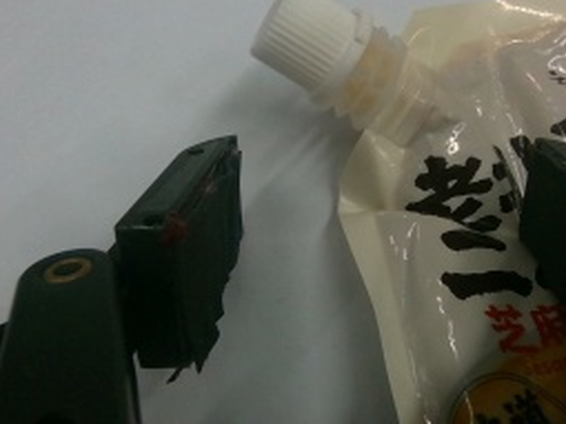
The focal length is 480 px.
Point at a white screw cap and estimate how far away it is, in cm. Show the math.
Position in the image: (311, 38)
Endpoints: (267, 14), (354, 66)
Span in pixels = √((354 − 267)² + (66 − 14)²) = 101 px
Real span ≈ 1.9 cm
Depth = focal length × real span ÷ span in pixels = 480 × 1.9 ÷ 101 = 9.0 cm
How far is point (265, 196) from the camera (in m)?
0.109
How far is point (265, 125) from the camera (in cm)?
11.8
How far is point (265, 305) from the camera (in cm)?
9.8
